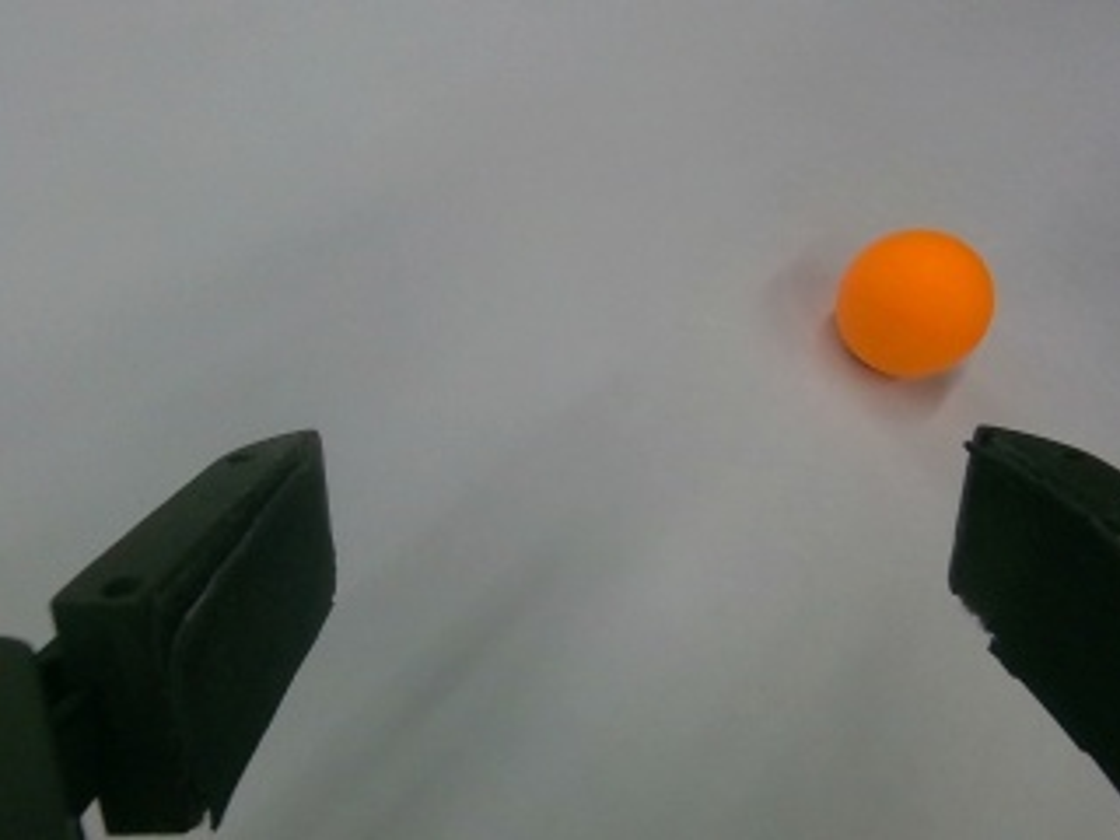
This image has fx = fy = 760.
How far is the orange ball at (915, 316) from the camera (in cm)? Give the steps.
Real span: about 3.8 cm
Edges: (915, 232), (915, 376)
Span in the image = 376 - 232 = 144 px
Depth = focal length * real span / span in the image = 760 * 3.8 / 144 = 20.1 cm
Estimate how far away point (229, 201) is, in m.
0.208
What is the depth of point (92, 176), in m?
0.204
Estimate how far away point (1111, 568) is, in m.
0.060
